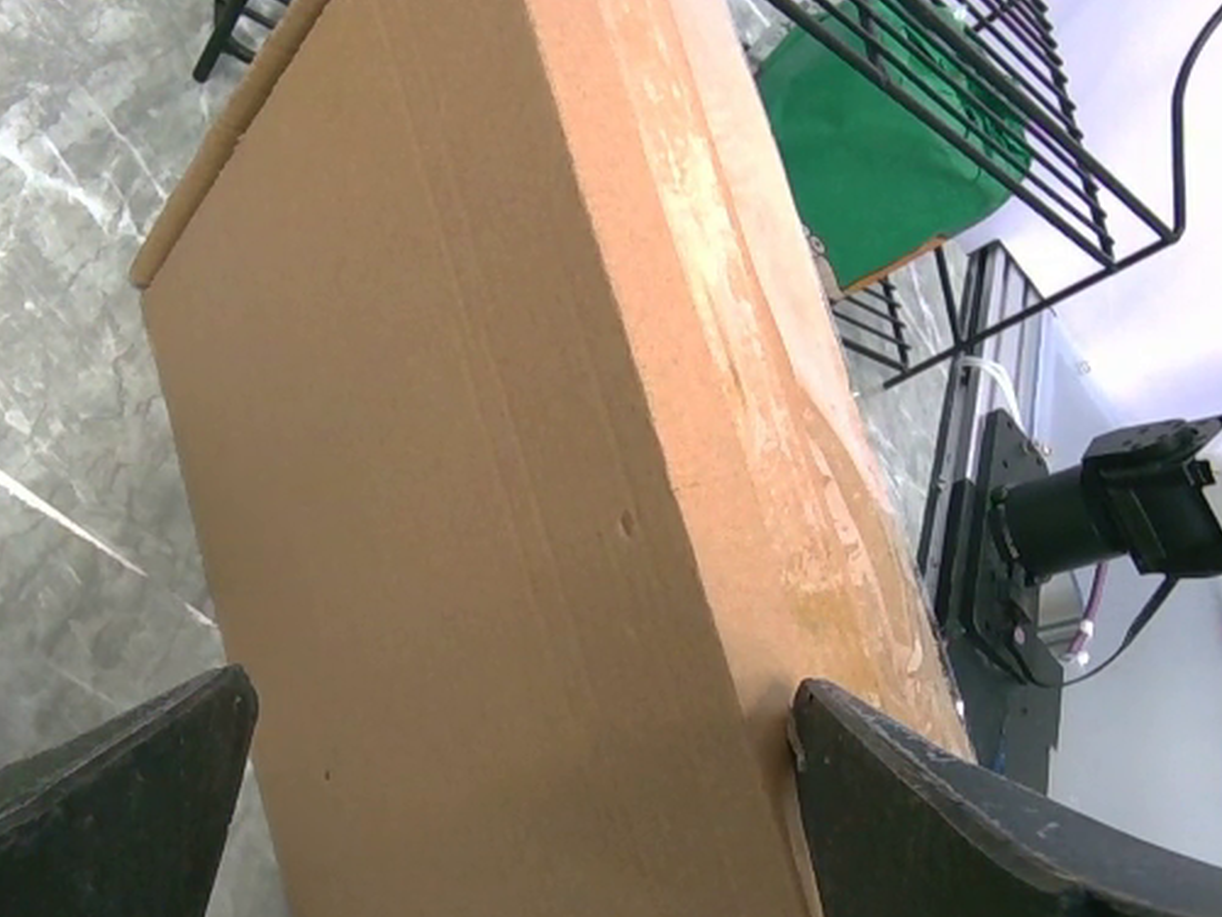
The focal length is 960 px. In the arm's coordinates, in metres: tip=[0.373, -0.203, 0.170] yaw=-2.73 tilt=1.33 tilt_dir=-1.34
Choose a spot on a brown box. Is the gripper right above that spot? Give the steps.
Brown box: pixel (542, 518)
Where the gripper would land: (200, 813)
Offset right in the image ≈ 0.008 m
Offset up in the image ≈ 0.036 m
Image right, in the arm's axes = (cos(yaw), sin(yaw)) = (cos(-2.73), sin(-2.73)) = (-0.916, -0.400)
Image up, in the arm's axes = (-sin(yaw), cos(yaw)) = (0.400, -0.916)
Move = offset right · image right + offset up · image up = 0.008 · (-0.916, -0.400) + 0.036 · (0.400, -0.916) = (0.007, -0.036) m
New position = tip + move = (0.373, -0.203) + (0.007, -0.036) = (0.380, -0.239) m
Length of the move = √(0.007² + (-0.036)²) = 0.037 m
Lined up (within 0.02 m)? 0.037 ≥ 0.02, so no
